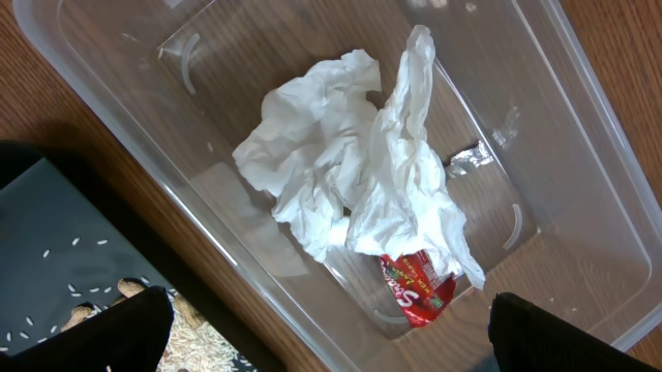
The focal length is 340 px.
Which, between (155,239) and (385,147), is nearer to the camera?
(385,147)

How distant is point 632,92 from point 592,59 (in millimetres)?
48

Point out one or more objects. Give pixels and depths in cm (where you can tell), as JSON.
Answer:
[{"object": "clear tub", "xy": [560, 155]}, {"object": "crumpled white napkins", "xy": [341, 177], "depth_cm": 20.4}, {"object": "red-and-white wrapper", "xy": [420, 289], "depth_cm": 22.1}]

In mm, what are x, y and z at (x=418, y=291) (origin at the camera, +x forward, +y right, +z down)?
(221, 57, 69)

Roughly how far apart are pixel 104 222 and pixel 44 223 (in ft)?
0.134

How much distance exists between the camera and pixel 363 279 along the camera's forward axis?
27.2 centimetres

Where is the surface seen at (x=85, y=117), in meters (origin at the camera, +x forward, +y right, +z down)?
(0.224, -0.167, -0.047)

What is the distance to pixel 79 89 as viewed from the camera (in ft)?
0.434

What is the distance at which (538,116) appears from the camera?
0.229 meters

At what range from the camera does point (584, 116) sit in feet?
0.618

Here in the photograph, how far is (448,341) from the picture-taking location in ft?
0.970

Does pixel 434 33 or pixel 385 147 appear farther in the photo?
pixel 434 33

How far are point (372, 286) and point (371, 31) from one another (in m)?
0.195

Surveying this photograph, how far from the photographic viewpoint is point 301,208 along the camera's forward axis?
0.728ft

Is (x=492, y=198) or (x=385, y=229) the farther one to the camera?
(x=492, y=198)

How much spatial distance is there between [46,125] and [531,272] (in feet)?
1.277

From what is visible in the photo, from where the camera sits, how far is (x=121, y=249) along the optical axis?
9.38 inches

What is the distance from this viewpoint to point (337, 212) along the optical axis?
219mm
